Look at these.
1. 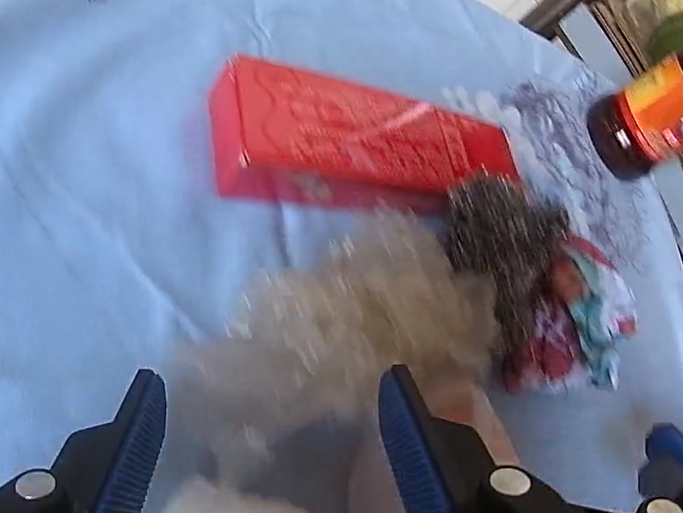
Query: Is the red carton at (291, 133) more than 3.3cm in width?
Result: Yep
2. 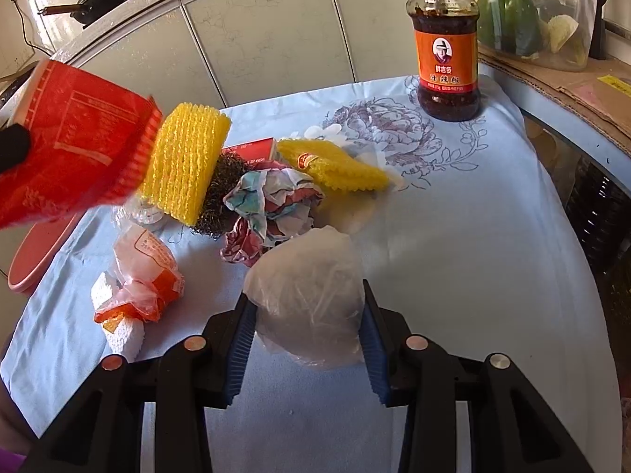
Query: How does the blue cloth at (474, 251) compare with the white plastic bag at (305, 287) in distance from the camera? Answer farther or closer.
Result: Farther
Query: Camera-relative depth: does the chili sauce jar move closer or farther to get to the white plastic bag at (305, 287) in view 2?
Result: Closer
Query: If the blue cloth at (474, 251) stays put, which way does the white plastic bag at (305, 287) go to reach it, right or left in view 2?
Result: Right
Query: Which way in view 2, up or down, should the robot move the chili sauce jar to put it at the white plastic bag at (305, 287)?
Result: Down
